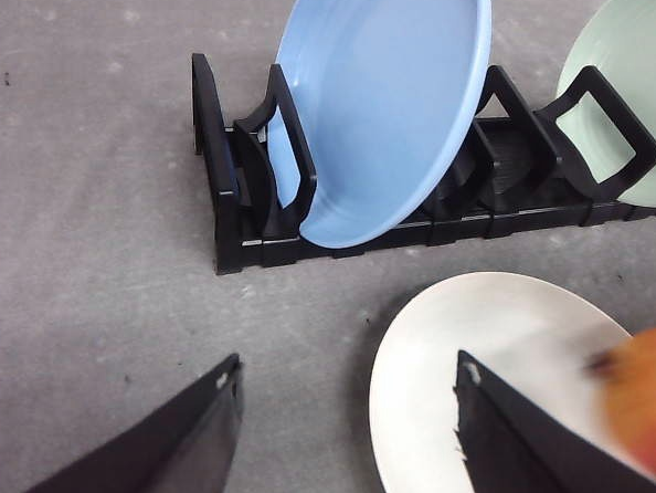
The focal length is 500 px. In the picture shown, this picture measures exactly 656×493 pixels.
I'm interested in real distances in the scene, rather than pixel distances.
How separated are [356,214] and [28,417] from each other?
20.6cm

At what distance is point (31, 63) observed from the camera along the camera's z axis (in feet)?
1.343

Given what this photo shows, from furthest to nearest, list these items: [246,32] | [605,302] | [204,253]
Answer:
[246,32] → [605,302] → [204,253]

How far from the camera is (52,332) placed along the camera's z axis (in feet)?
0.956

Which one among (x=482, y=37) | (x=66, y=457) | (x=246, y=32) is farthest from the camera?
(x=246, y=32)

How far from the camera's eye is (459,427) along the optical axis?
117 mm

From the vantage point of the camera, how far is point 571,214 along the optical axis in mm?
404

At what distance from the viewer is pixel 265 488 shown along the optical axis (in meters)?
0.265

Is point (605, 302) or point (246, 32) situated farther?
point (246, 32)

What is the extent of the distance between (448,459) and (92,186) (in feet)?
0.952

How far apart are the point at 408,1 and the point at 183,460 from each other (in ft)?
0.937

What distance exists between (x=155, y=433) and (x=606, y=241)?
1.386 feet

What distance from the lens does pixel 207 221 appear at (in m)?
0.354

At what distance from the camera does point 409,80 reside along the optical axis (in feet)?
0.957

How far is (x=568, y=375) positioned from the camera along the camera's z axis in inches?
13.01

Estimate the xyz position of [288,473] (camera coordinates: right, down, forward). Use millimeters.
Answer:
(-21, 122, 271)

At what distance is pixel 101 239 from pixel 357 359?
0.181 metres

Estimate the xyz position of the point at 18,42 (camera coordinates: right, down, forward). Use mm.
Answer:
(-252, -166, 421)

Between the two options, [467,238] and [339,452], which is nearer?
[339,452]

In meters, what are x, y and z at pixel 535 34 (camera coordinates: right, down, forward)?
(0.245, -0.250, 0.587)

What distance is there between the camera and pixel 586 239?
16.24 inches

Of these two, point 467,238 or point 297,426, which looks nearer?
point 297,426

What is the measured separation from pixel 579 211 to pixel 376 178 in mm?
201
